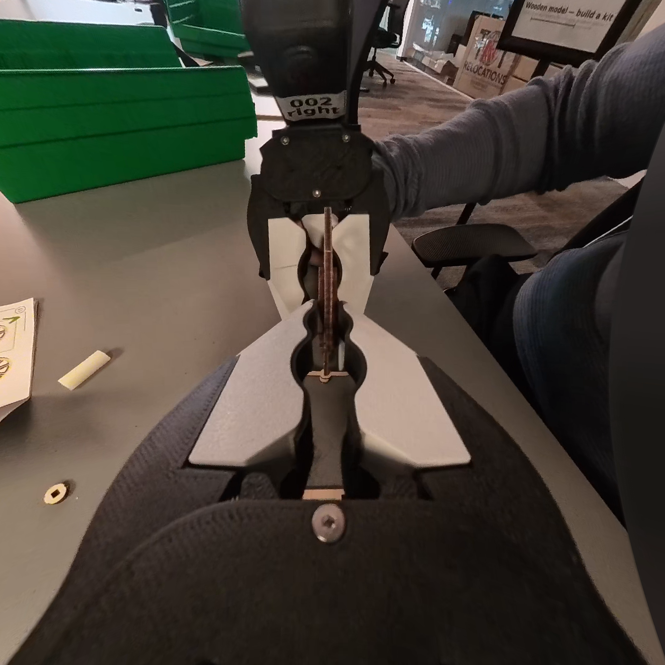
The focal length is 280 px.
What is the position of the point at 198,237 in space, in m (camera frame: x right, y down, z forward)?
(-0.138, -0.098, 0.288)

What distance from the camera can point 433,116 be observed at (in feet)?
10.58

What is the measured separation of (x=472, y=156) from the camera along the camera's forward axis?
0.28m

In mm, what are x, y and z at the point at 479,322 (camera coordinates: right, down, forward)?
(182, -12, 345)

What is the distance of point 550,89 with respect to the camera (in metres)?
0.28

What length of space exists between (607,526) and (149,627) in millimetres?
244

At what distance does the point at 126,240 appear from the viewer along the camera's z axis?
0.887 ft

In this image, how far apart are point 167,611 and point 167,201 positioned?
376 millimetres

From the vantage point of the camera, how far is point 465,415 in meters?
0.07

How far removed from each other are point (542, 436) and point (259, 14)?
0.920 ft

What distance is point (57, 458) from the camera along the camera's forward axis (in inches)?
6.07

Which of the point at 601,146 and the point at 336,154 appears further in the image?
the point at 601,146

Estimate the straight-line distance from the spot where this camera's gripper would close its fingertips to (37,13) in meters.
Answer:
1.43

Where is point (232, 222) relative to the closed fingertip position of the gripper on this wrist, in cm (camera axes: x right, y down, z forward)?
(-11.1, -10.7, 15.8)

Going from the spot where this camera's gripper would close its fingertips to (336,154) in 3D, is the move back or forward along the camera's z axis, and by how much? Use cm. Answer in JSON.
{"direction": "forward", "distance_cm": 2.9}

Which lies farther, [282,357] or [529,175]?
[529,175]

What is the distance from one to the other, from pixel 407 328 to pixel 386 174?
146 millimetres

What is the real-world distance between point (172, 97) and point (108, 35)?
0.673 ft

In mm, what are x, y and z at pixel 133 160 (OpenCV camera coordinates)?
(-228, -197, 320)

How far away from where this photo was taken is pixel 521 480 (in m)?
0.06

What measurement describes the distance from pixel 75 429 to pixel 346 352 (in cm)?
17.2

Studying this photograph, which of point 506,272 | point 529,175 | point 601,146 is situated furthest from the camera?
point 506,272

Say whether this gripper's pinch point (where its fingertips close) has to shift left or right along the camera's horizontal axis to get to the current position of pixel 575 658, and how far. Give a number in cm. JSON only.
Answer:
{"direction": "right", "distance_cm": 3.2}

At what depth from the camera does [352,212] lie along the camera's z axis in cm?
18.3

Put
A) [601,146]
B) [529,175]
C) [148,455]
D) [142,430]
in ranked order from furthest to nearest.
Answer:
[529,175] > [601,146] > [142,430] > [148,455]

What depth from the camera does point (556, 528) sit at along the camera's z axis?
0.175 ft

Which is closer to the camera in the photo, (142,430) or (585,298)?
(142,430)
